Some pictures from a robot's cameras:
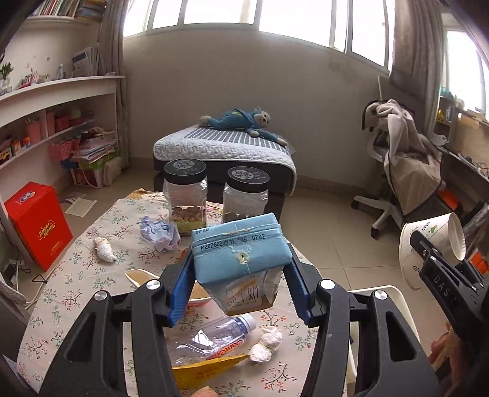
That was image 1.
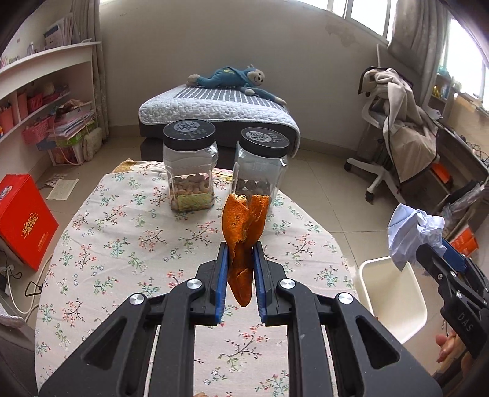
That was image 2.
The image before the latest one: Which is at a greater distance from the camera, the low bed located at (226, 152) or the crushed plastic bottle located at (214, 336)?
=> the low bed
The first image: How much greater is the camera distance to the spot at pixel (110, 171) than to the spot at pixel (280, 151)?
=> 32.4 cm
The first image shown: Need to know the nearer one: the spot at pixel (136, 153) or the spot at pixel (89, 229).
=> the spot at pixel (89, 229)
